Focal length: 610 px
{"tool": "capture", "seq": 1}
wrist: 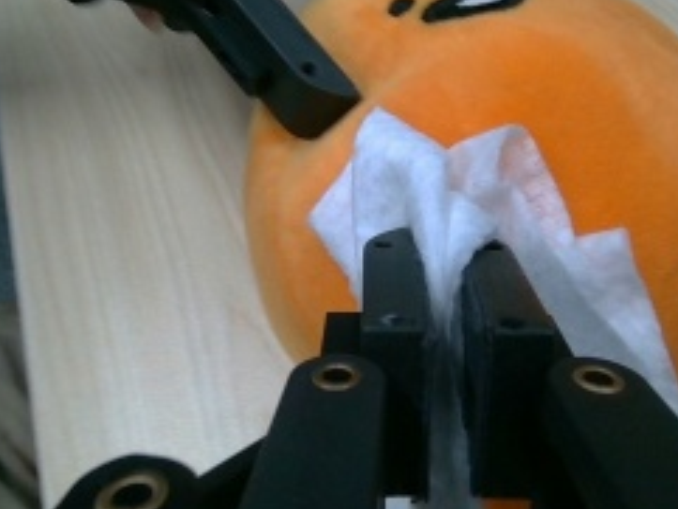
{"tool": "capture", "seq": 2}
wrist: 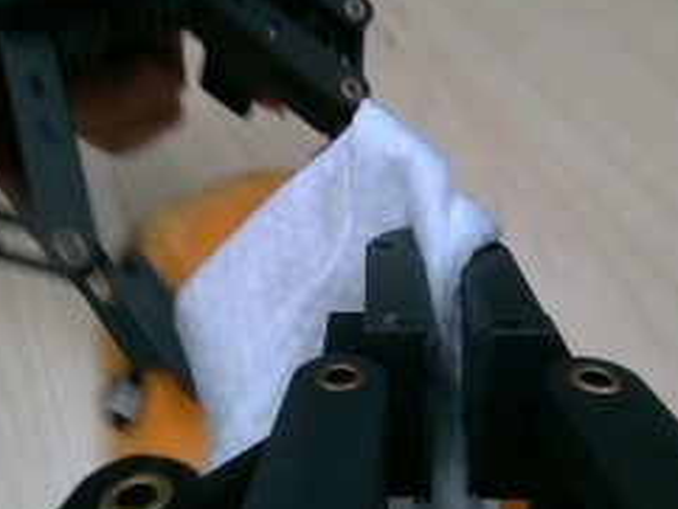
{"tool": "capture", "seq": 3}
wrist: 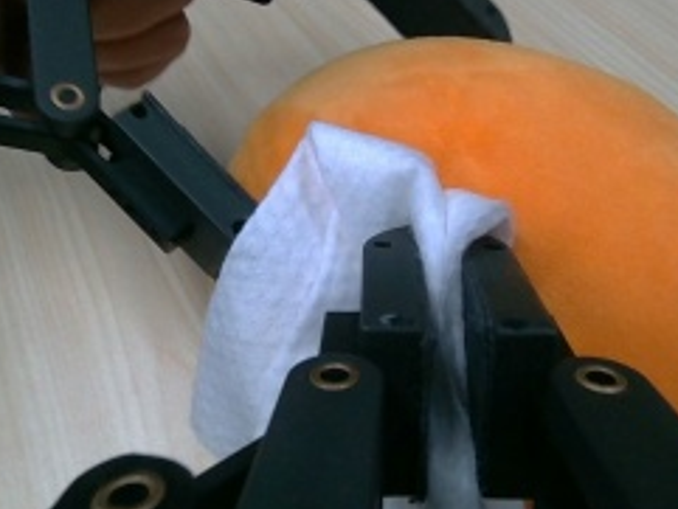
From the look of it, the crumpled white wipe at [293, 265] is 96 millimetres from the camera.
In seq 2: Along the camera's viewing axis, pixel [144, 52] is 165 millimetres out.
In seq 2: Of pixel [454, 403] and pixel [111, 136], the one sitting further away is pixel [111, 136].
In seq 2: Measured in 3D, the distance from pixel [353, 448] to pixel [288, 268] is 67 millimetres.
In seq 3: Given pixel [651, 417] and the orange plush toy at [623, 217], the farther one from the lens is the orange plush toy at [623, 217].
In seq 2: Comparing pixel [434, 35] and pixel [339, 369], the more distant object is pixel [434, 35].
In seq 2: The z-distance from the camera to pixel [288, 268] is 122 millimetres.
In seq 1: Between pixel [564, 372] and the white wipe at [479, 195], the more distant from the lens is the white wipe at [479, 195].
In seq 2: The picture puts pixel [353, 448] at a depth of 58 millimetres.
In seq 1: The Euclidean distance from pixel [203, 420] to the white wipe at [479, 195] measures 129 millimetres.
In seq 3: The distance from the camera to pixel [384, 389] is 67 millimetres.
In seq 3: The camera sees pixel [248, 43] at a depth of 304 millimetres.
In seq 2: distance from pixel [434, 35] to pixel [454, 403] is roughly 349 millimetres
